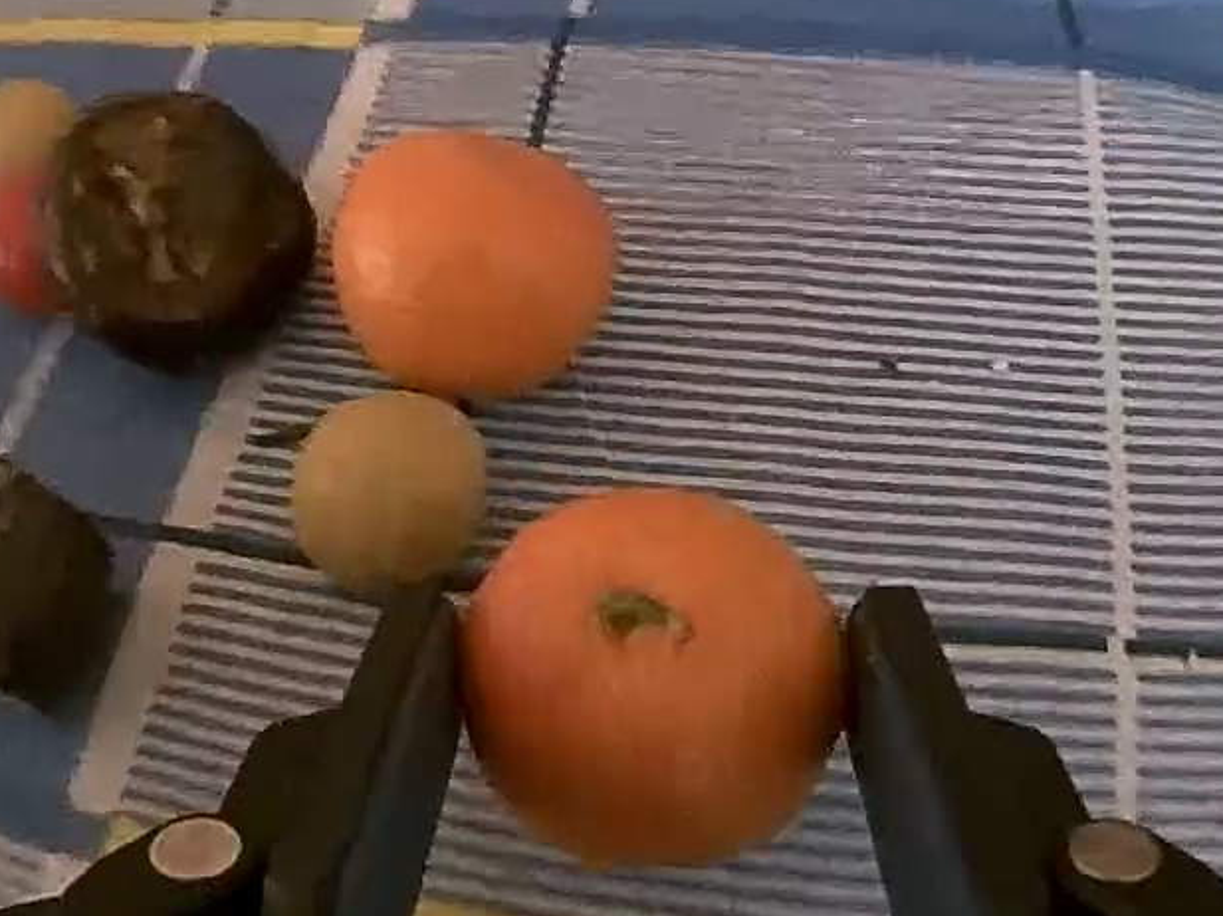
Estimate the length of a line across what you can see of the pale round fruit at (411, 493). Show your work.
Real span ≈ 2.5 cm
Endpoints: (292, 493), (482, 493)
Apparent span = 482 − 292 = 190 px
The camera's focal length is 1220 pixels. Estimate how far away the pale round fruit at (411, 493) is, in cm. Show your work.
Distance from the camera = focal length × real span ÷ apparent span = 1220 × 2.5 ÷ 190 = 16.1 cm
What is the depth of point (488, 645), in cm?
10.8
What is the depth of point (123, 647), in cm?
15.8
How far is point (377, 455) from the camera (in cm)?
15.1
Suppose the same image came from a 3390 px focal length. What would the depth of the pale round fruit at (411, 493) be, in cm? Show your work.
Distance from the camera = focal length × real span ÷ apparent span = 3390 × 2.5 ÷ 190 = 44.6 cm
